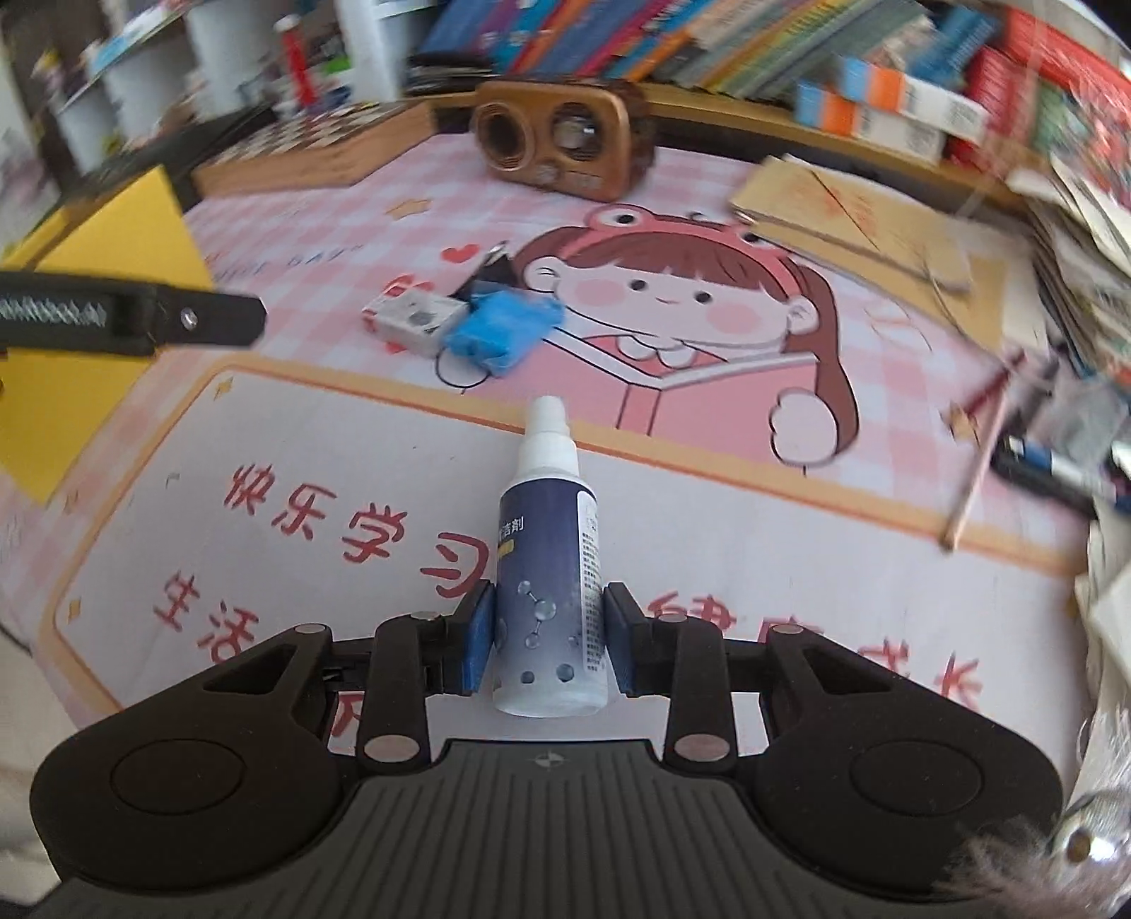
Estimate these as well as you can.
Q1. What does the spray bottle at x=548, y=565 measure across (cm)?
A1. 2.7 centimeters

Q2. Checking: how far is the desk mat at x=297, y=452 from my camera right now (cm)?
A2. 22.9 centimeters

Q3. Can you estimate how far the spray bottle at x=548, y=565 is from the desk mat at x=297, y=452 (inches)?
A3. 6.2 inches

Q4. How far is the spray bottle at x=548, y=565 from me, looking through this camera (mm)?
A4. 130 millimeters

